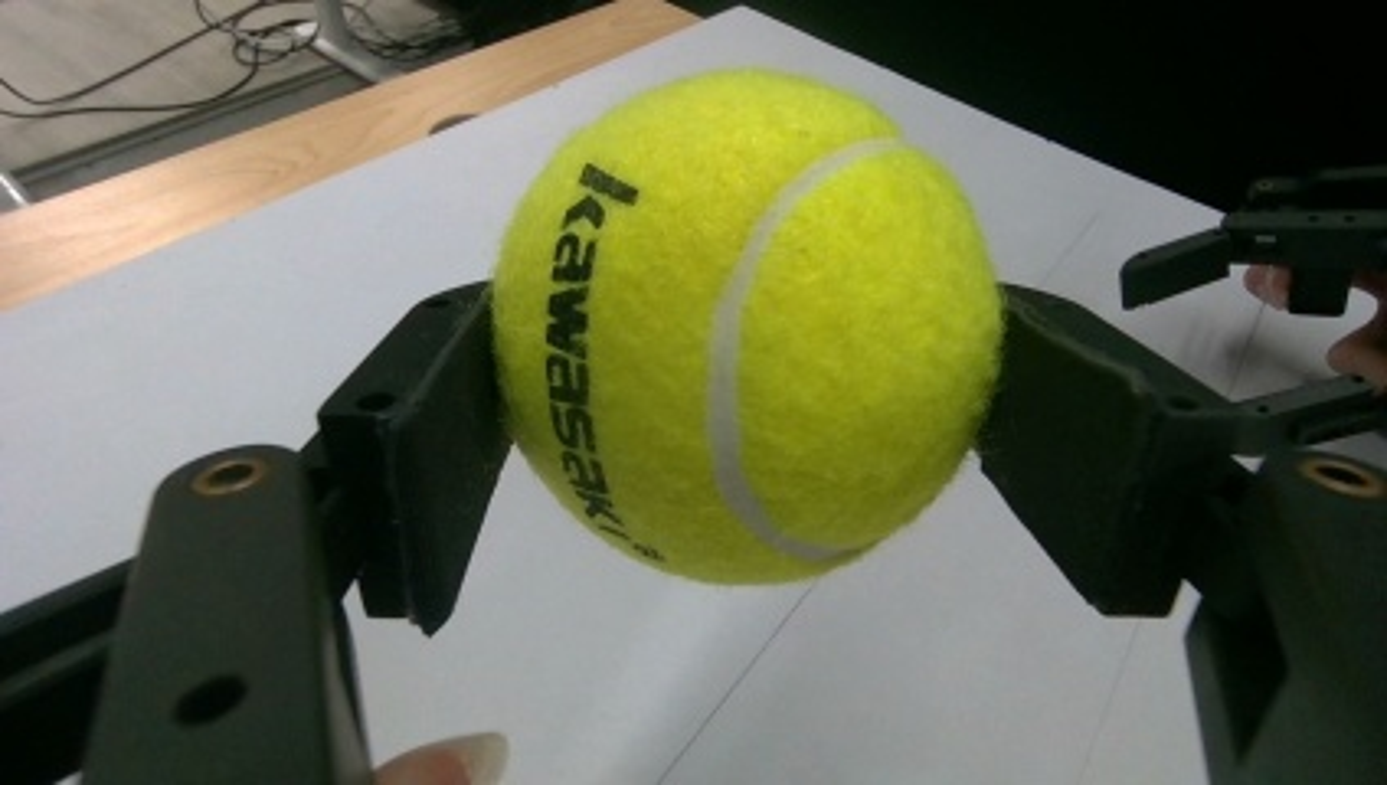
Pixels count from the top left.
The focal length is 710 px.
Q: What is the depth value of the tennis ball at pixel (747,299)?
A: 6.4cm
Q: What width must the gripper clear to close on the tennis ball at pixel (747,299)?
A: 5.5cm
